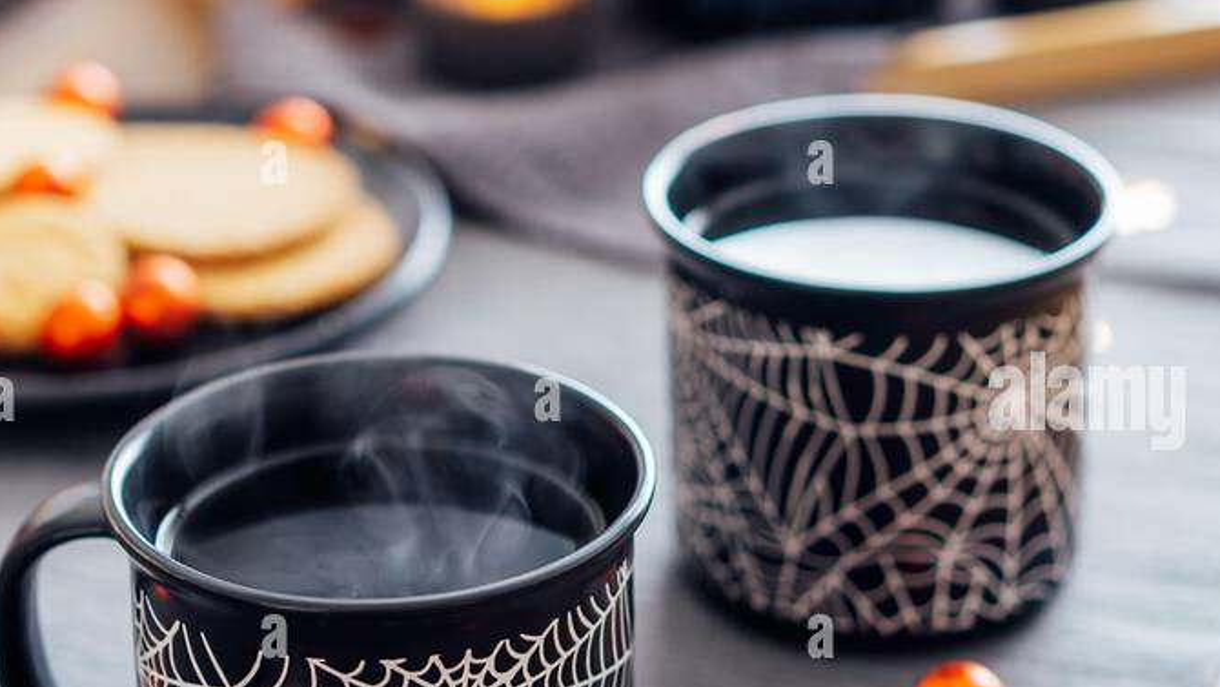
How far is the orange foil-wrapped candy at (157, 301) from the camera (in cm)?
81.2
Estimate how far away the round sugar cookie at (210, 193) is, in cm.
87.3
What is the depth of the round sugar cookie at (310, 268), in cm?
84.0
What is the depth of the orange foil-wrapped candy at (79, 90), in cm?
93.7
